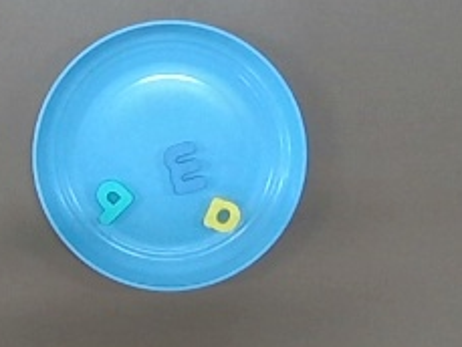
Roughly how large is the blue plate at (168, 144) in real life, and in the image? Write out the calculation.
Real size ≈ 19.5 cm
Opposite edges: (74, 251), (265, 60)
Size in pixels = √((265 - 74)² + (251 - 60)²) = 270 px
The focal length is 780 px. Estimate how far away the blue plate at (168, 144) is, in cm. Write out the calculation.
Distance from the camera = focal length · real size / size in pixels = 780 · 19.5 / 270 = 56.3 cm
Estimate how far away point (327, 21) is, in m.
0.57
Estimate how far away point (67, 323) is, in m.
0.60
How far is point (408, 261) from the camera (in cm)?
60.0
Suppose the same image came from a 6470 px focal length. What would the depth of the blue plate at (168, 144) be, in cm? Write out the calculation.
Distance from the camera = focal length · real size / size in pixels = 6470 · 19.5 / 270 = 467.3 cm
